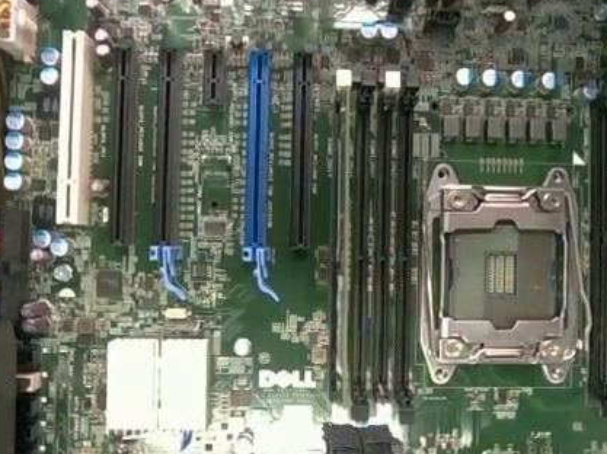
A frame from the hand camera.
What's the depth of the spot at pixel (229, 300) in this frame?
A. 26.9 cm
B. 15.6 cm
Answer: A
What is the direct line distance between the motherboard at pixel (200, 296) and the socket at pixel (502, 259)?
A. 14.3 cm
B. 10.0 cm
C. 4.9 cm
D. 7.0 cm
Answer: A
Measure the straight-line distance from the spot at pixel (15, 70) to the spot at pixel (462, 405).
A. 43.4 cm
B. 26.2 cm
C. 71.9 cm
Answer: B
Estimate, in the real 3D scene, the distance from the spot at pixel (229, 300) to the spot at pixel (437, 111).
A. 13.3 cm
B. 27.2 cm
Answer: A
